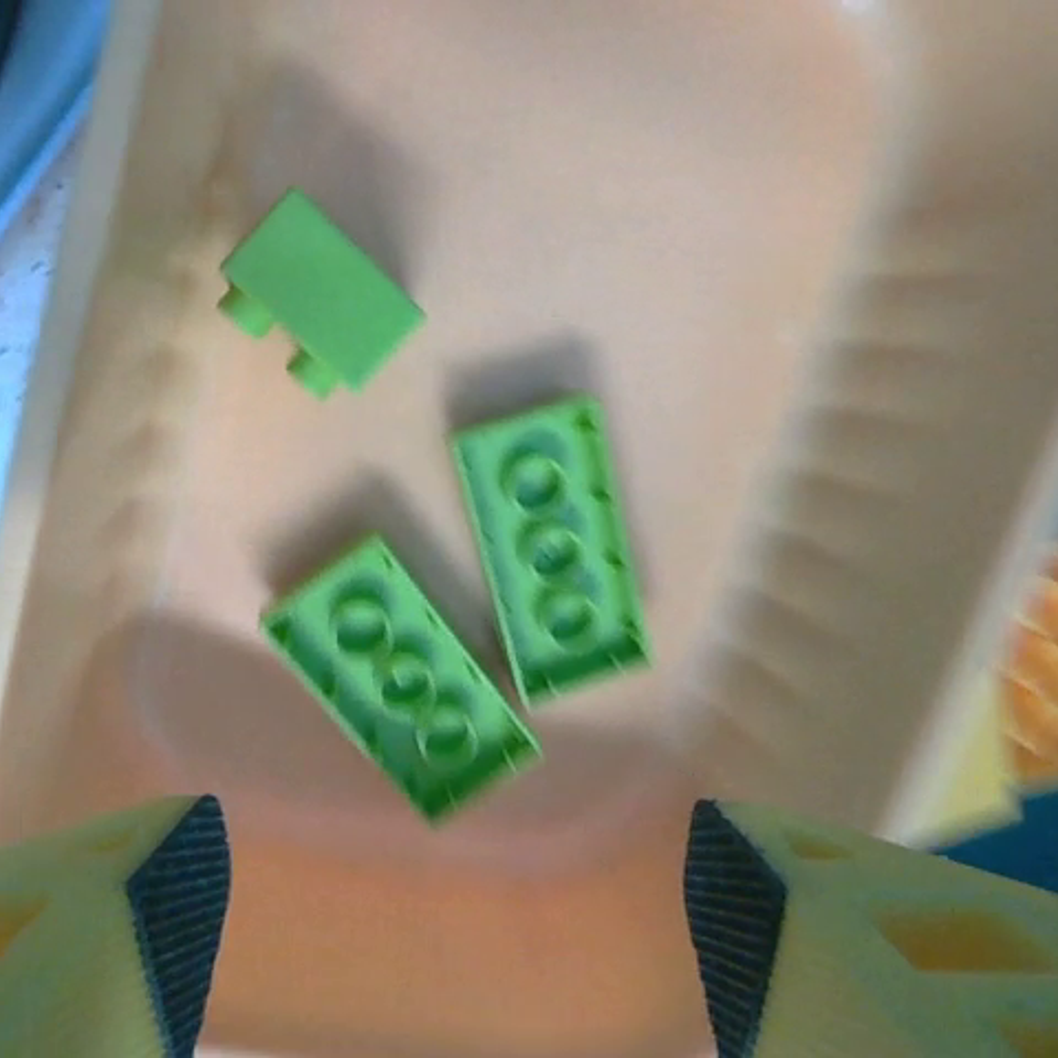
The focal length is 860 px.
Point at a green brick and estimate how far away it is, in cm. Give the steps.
Position in the image: (536, 468)
Edge pixels: (524, 416), (592, 681)
Size in pixels = sqrt((592 - 524)^2 + (681 - 416)^2) = 274 px
Actual size ≈ 6.2 cm
Distance = focal length * actual size / size in pixels = 860 * 6.2 / 274 = 19.5 cm
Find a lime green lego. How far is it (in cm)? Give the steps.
Position in the image: (300, 276)
Edge pixels: (248, 238), (382, 362)
Size in pixels = sqrt((382 - 248)^2 + (362 - 238)^2) = 183 px
Actual size ≈ 3.1 cm
Distance = focal length * actual size / size in pixels = 860 * 3.1 / 183 = 14.6 cm
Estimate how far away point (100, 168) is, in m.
0.111
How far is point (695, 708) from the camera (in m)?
0.212
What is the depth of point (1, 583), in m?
0.120
